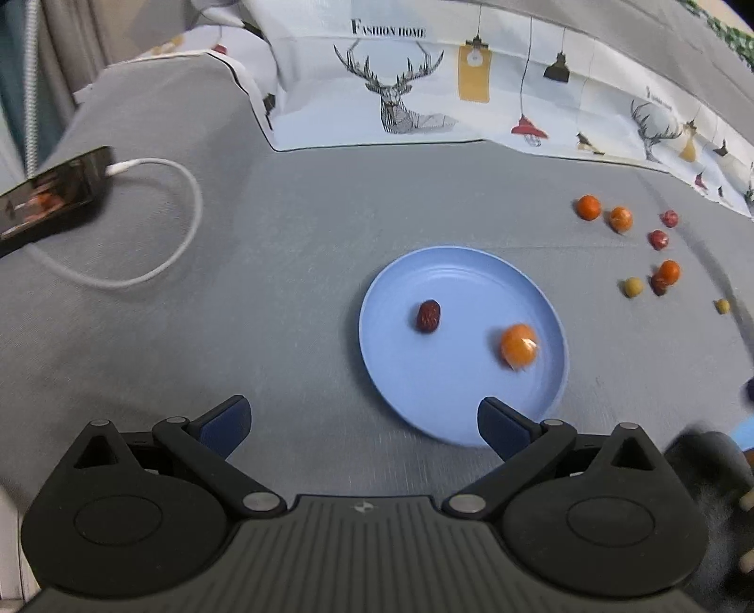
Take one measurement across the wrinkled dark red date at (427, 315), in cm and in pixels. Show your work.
Actual size ≈ 3.0 cm
Endpoints: (427, 332), (429, 299)
Size in the image = sqrt((429 - 427)^2 + (332 - 299)^2) = 33 px
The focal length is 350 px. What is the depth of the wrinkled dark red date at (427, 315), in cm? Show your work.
Depth = focal length * actual size / size in the image = 350 * 3.0 / 33 = 31.8 cm
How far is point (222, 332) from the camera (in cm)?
25.9
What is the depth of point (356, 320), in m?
0.316
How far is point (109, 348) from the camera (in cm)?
16.6
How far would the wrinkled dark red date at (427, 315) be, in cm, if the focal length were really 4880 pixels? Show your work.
Depth = focal length * actual size / size in the image = 4880 * 3.0 / 33 = 443.6 cm
